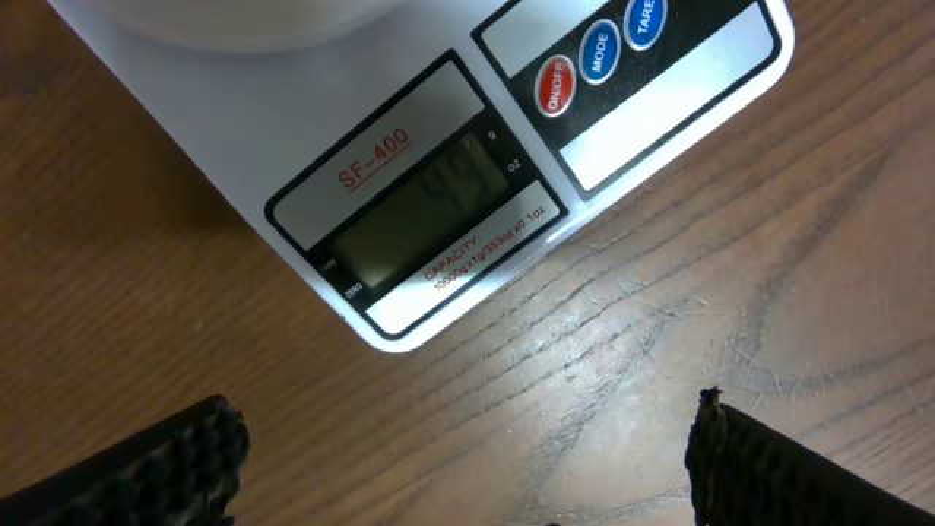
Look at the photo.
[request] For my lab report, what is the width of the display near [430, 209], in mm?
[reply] 21
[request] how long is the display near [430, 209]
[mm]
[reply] 51
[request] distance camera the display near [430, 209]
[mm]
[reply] 136
